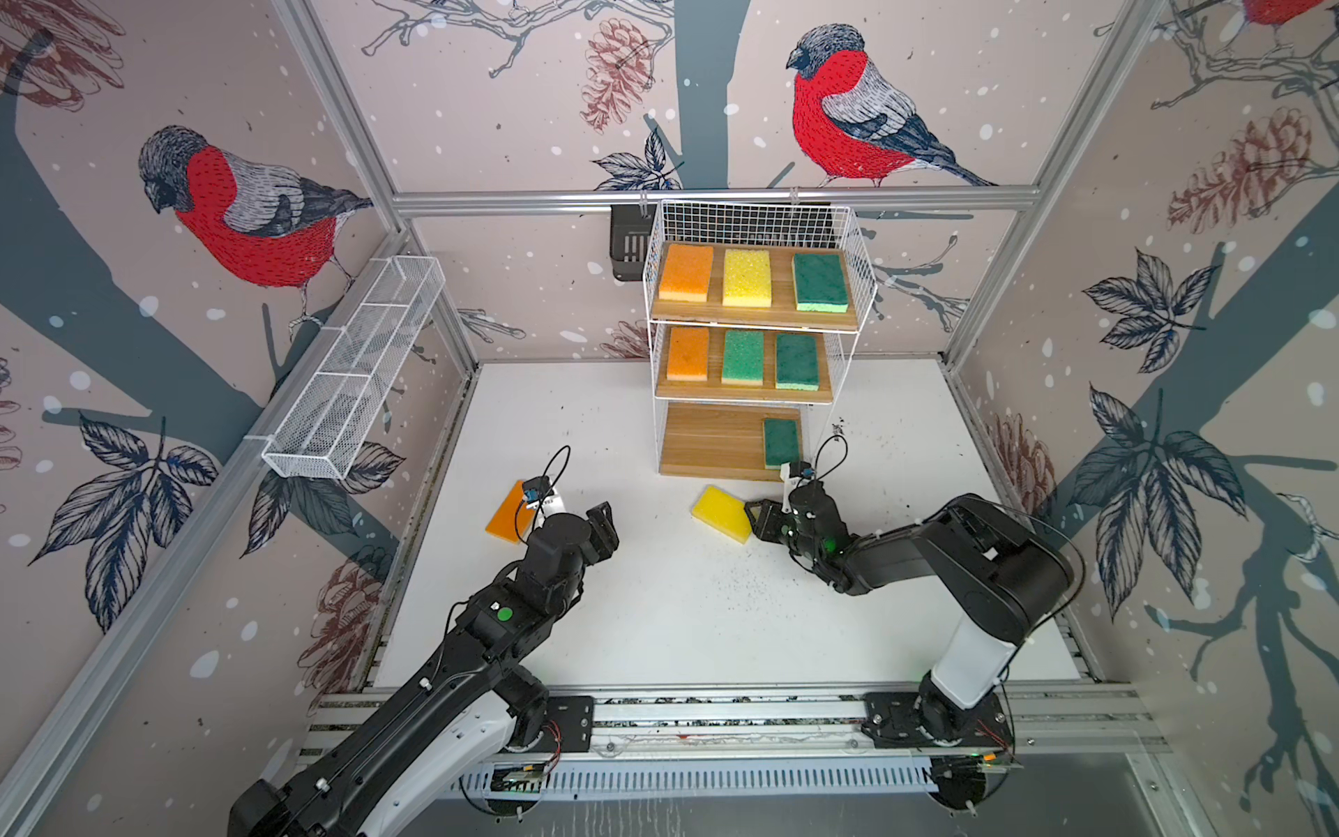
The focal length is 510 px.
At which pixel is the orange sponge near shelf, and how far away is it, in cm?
(687, 357), 87.3 cm
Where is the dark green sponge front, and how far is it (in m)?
(796, 355), 0.861 m
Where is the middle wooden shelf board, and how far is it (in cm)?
(713, 388), 85.8 cm
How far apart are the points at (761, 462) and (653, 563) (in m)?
0.292
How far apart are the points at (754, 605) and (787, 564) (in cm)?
9.7
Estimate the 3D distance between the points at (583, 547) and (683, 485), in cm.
43.1
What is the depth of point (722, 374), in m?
0.844
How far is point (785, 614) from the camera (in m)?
0.853
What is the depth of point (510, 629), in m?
0.540
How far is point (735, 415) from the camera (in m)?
1.114
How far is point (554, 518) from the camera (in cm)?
60.8
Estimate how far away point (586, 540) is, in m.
0.589
